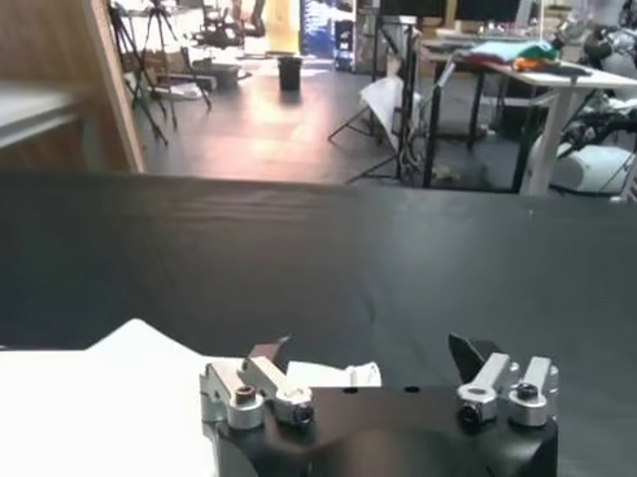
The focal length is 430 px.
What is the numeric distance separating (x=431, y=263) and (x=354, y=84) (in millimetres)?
5296

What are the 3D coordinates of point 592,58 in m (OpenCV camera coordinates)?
(1.410, -0.926, 2.093)

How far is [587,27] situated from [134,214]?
2.711m

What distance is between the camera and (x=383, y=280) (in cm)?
37.3

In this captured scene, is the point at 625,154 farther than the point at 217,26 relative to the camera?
No

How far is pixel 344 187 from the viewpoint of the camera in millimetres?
544

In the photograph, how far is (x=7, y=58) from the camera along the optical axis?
128.6cm

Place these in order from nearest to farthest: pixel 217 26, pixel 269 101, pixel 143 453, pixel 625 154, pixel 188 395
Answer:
pixel 143 453, pixel 188 395, pixel 625 154, pixel 269 101, pixel 217 26

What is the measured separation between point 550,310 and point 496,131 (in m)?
3.579

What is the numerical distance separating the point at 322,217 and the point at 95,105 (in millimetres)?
912

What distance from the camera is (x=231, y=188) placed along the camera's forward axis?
0.546 meters

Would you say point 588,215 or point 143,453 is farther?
point 588,215

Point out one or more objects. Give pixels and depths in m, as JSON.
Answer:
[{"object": "shirt", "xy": [64, 403], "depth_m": 0.242}]

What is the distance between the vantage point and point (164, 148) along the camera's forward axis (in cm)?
323.3

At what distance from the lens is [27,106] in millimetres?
946

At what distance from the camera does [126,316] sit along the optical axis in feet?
1.118

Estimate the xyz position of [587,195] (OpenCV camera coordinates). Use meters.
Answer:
(1.621, -0.262, 2.450)

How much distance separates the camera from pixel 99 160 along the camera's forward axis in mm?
1205
